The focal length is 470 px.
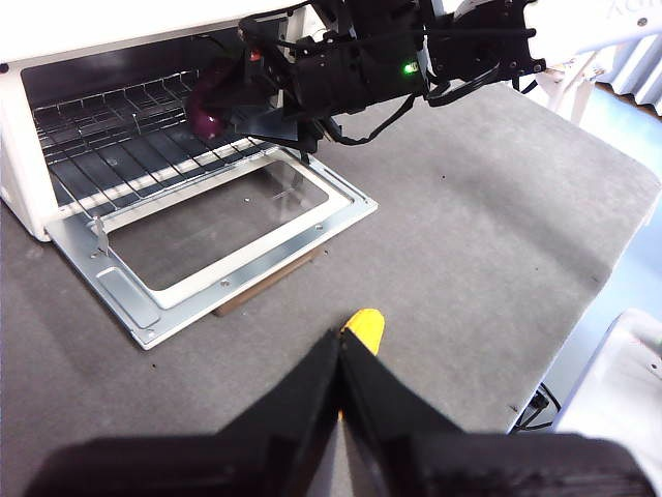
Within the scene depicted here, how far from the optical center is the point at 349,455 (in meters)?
0.110

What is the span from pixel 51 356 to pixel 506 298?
1.504ft

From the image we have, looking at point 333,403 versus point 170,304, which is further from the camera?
point 170,304

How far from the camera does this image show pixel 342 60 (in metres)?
0.383

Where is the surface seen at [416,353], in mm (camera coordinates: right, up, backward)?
(77, -104, -466)

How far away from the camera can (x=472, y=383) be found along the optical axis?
0.456 metres

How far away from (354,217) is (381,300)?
93mm

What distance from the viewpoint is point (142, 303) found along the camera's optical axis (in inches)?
15.06

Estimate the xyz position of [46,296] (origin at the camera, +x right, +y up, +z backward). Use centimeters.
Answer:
(-26.8, -4.3, -43.2)

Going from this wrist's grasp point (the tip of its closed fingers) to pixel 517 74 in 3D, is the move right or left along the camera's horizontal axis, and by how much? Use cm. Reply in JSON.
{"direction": "right", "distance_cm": 13.8}

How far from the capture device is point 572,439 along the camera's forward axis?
0.183 feet

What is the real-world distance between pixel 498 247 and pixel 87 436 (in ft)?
1.584

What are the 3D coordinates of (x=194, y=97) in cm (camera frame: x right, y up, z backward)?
(-14.0, 14.8, -46.1)

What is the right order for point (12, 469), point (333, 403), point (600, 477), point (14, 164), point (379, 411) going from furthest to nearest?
point (14, 164) > point (12, 469) > point (333, 403) > point (379, 411) > point (600, 477)

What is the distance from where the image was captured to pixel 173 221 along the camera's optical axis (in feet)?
1.721

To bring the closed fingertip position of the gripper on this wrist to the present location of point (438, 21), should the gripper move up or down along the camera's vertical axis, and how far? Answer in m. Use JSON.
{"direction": "up", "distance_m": 0.205}

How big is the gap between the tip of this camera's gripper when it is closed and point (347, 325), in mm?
311

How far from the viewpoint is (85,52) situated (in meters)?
0.349

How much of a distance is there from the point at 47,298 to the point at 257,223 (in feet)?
0.721

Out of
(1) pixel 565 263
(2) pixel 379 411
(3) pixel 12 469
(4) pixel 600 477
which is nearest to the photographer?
(4) pixel 600 477

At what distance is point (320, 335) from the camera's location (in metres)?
0.455

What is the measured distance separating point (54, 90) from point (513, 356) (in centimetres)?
58.3

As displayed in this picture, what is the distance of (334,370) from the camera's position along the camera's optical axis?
0.348 feet

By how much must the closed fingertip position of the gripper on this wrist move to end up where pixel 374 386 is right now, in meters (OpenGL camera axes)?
(0.006, 0.002, 0.029)

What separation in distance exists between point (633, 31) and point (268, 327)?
38.4cm

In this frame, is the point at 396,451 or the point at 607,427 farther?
the point at 607,427

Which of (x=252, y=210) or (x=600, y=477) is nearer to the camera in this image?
(x=600, y=477)
